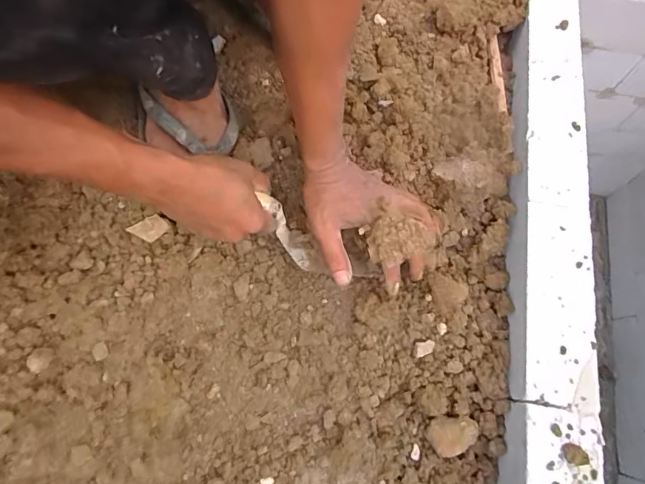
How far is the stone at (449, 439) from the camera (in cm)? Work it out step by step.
Endpoints: (426, 436), (478, 436)
Actual span ≈ 5.7 cm
Span in pixels = 478 - 426 = 52 px
Focal length ≈ 460 px
Distance from the camera = focal length × actual span / span in pixels = 460 × 5.7 / 52 = 50.4 cm
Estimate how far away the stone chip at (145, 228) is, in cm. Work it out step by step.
Endpoints: (135, 237), (166, 219)
Actual span ≈ 4.1 cm
Span in pixels = √((166 - 135)² + (237 - 219)²) = 36 px
Distance from the camera = focal length × actual span / span in pixels = 460 × 4.1 / 36 = 52.4 cm
